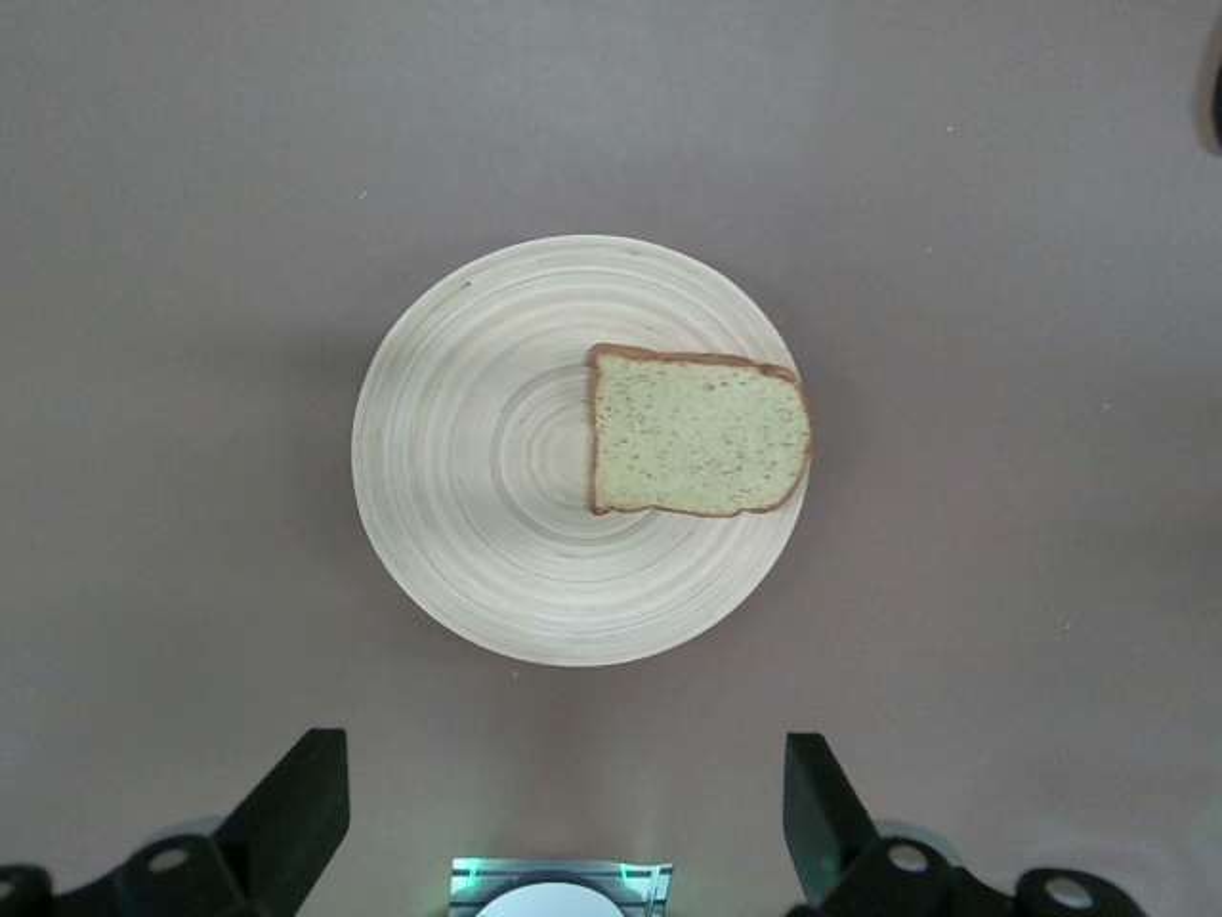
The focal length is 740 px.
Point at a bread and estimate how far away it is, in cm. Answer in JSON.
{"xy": [697, 432], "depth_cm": 48.2}
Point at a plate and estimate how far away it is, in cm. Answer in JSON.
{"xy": [478, 478], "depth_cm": 50.8}
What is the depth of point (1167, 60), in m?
0.465
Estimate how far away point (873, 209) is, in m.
0.482
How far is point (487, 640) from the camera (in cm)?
52.5
